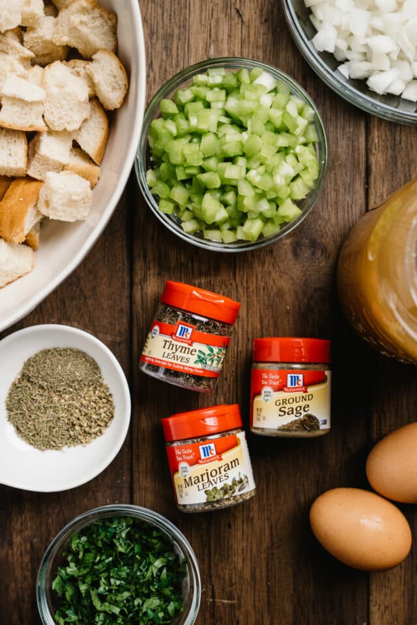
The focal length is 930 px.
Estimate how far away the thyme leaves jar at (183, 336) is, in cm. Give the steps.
Edge pixels: (205, 289), (175, 385)
Actual size ≈ 5.5 cm
Size in the image = √((205 - 175)² + (385 - 289)²) = 101 px
Distance = focal length × actual size / size in the image = 930 × 5.5 / 101 = 50.6 cm
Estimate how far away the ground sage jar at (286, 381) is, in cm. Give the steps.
Edge pixels: (290, 337), (290, 437)
Actual size ≈ 5.5 cm
Size in the image = 437 - 337 = 100 px
Distance = focal length × actual size / size in the image = 930 × 5.5 / 100 = 51.1 cm
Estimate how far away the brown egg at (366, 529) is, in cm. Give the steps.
Edge pixels: (311, 529), (411, 529)
Actual size ≈ 5.5 cm
Size in the image = 411 - 311 = 100 px
Distance = focal length × actual size / size in the image = 930 × 5.5 / 100 = 51.1 cm
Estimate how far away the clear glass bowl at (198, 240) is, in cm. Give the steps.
Edge pixels: (230, 57), (230, 253)
Actual size ≈ 11.1 cm
Size in the image = 253 - 57 = 196 px
Distance = focal length × actual size / size in the image = 930 × 11.1 / 196 = 52.7 cm
